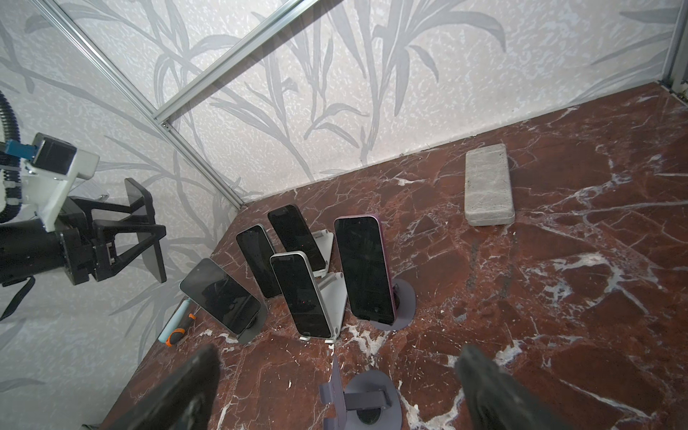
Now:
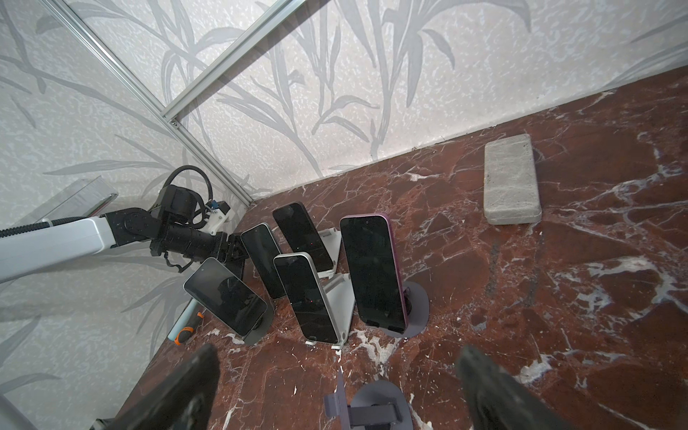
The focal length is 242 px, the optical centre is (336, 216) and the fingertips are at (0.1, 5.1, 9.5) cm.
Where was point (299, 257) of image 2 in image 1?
[295, 255]
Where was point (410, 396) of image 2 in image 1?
[399, 383]
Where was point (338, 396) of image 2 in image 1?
[333, 385]
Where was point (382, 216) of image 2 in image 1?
[374, 217]
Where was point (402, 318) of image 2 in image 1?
[391, 311]
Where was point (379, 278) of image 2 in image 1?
[370, 276]
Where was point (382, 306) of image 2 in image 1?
[372, 302]
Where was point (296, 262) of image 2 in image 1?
[293, 260]
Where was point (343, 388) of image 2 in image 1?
[338, 377]
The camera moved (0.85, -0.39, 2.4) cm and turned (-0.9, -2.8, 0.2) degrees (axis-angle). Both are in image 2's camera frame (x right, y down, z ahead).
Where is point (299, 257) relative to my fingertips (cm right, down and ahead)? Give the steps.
Match in image 1: (295, 255)
Lens distortion: small
Corrected for the turn = (295, 255) rotated by (0.9, 2.8, -0.2) degrees = (307, 251)
Parallax in x = 307 − 299 = 8 px, too small to triangulate
Depth ≈ 34.3 cm
Right of the camera ≈ -5.2 cm
Down from the camera ≈ 5.3 cm
Offset = (right, down, depth) − fingertips = (-5.2, 5.3, 34.3) − (0.1, 5.1, 9.5) = (-5.3, 0.2, 24.8) cm
Between the fingers? no
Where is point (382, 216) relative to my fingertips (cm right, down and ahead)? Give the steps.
Match in image 1: (374, 217)
Lens distortion: small
Corrected for the turn = (374, 217) rotated by (0.9, 2.8, -0.2) degrees = (386, 213)
Parallax in x = 386 − 382 = 4 px, too small to triangulate
Depth ≈ 27.8 cm
Right of the camera = (x − centre x) × depth ÷ focal length = (382 − 336) × 27.8 ÷ 242 = 5.3 cm
Down from the camera = (y − centre y) × depth ÷ focal length = (216 − 216) × 27.8 ÷ 242 = 0.0 cm
Offset = (right, down, depth) − fingertips = (5.3, 0.0, 27.8) − (0.1, 5.1, 9.5) = (5.2, -5.1, 18.3) cm
Between the fingers? no
